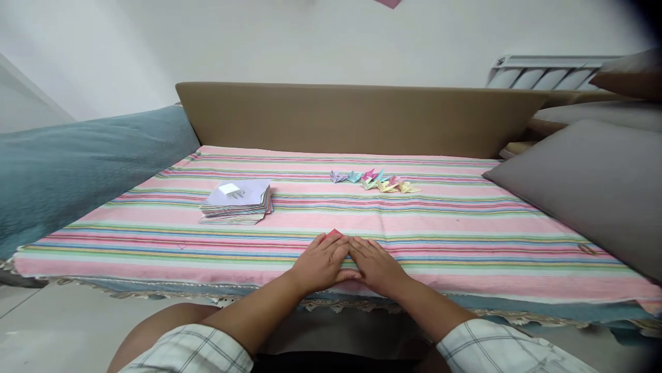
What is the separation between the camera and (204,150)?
81.0 centimetres

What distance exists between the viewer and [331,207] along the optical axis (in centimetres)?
46.9

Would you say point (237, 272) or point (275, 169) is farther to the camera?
point (275, 169)

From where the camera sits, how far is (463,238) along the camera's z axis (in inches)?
15.24

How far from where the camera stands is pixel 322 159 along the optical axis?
73.2cm

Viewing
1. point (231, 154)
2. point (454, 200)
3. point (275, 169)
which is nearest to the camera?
point (454, 200)

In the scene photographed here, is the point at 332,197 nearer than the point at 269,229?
No

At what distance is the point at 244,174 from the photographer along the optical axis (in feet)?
2.075

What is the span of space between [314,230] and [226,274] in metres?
0.206

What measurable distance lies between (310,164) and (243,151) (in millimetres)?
337

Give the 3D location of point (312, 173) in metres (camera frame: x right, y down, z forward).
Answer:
(-0.046, -0.073, 0.648)

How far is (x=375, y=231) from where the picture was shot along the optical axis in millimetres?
403

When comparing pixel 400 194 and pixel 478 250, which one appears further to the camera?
pixel 400 194

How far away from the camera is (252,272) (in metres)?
0.328

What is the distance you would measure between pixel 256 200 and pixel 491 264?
1.748 ft

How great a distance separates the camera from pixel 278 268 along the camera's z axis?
329mm

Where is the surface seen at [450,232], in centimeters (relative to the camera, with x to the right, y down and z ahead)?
(30.6, 14.5, 40.1)

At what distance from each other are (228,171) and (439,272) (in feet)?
2.447

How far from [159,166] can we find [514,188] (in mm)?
1265

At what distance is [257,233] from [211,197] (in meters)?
0.167

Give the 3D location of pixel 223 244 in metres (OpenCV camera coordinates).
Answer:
(-0.222, 0.166, 0.364)

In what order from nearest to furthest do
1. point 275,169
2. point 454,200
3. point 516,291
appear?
point 516,291, point 454,200, point 275,169

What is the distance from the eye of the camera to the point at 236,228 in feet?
1.314
